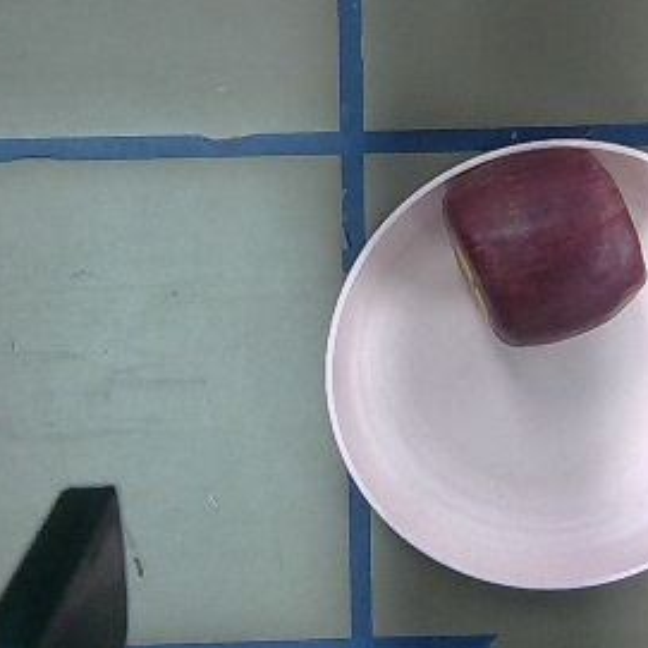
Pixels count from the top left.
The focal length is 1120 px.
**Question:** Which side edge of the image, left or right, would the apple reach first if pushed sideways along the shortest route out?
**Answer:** right

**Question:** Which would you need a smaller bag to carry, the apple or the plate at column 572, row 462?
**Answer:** the apple

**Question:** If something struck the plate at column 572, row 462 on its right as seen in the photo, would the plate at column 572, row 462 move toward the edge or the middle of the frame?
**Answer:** the middle

